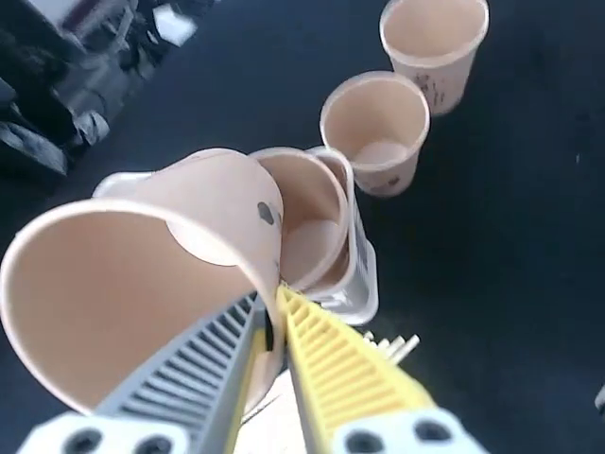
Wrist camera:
Please identify which of pixel (518, 403) and pixel (408, 53) is nearest the camera.
Pixel (518, 403).

Give me the depth of pixel (374, 273).
13.8 inches.

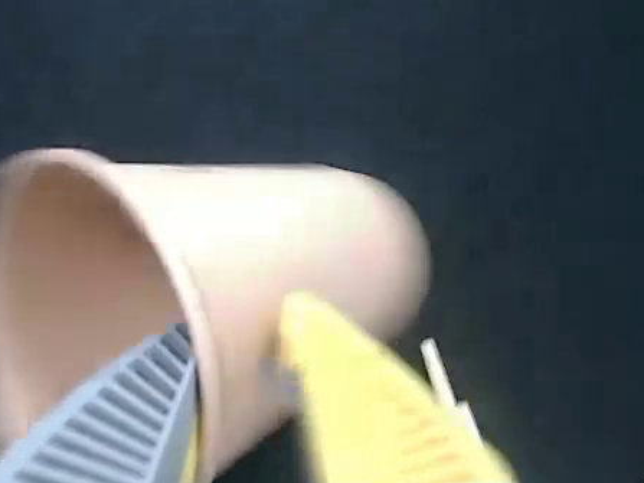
Please identify which of pixel (636, 71) and pixel (264, 23) is nearest the camera.
Pixel (264, 23).

Give me the depth of pixel (607, 312).
9.3 inches.

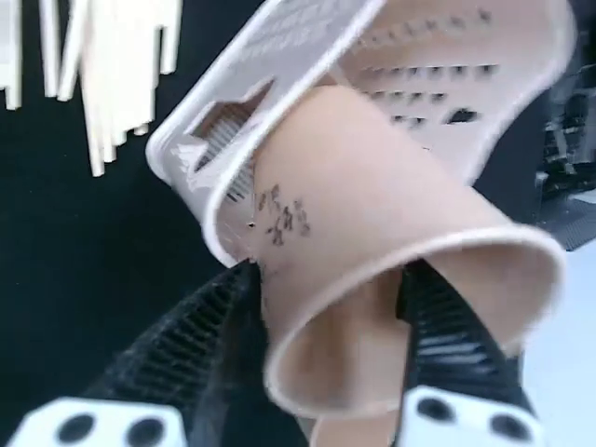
Please identify which of the basket seen at (447, 55) and pixel (104, 159) is nearest the camera.
The basket seen at (447, 55).

Give me the depth of pixel (484, 108).
7.2 inches.

